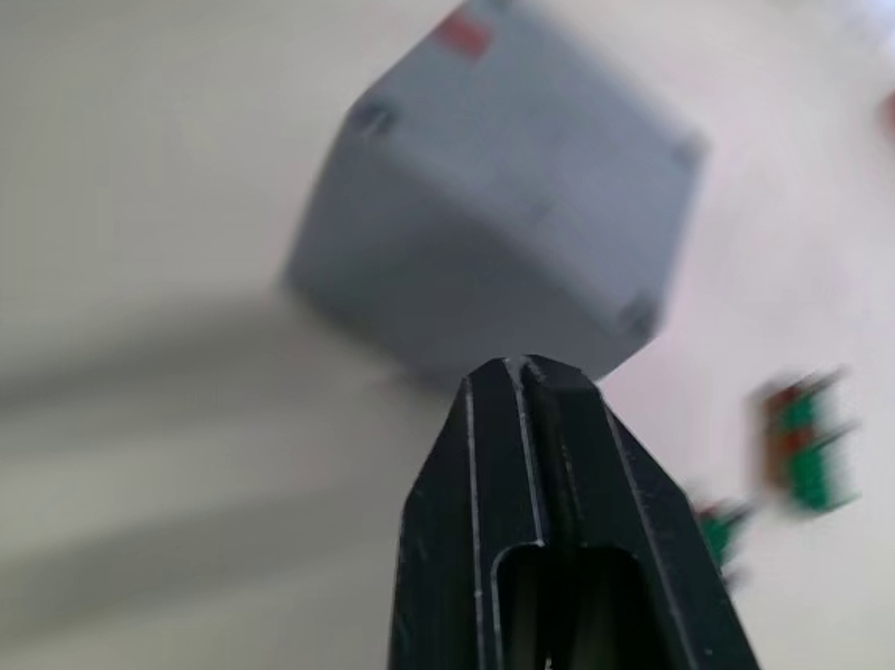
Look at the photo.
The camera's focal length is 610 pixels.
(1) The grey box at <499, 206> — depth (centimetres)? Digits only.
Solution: 11.1
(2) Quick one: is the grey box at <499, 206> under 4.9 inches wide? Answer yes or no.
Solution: Yes.
